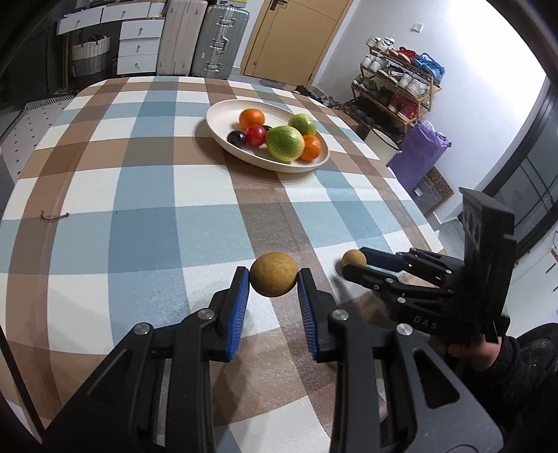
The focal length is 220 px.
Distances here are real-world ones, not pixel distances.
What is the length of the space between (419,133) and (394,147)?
232 mm

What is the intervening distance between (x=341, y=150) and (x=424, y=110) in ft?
4.67

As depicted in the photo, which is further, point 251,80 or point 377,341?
point 251,80

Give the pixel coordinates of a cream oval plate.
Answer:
(216, 122)

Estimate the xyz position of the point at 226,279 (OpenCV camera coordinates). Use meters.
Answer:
(-0.039, 0.050, 0.168)

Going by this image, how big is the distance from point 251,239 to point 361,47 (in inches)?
98.23

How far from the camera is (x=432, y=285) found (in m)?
0.25

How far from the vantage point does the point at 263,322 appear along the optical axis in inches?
6.11

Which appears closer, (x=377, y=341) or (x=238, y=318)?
(x=377, y=341)

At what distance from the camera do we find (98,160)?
0.616ft

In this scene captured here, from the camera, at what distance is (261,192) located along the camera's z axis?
246 mm

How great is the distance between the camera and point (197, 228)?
188 millimetres

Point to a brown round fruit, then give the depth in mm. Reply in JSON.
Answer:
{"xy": [274, 264], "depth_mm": 117}

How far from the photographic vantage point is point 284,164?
0.25m

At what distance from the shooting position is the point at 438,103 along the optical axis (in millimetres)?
1079

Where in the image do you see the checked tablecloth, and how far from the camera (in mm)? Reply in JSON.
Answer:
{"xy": [139, 227], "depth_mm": 165}

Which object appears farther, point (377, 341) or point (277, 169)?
point (277, 169)

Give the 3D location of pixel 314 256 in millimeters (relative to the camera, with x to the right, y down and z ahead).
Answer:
(42, 39, 215)

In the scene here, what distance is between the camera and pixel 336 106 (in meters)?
1.81

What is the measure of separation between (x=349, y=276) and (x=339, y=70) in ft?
8.44
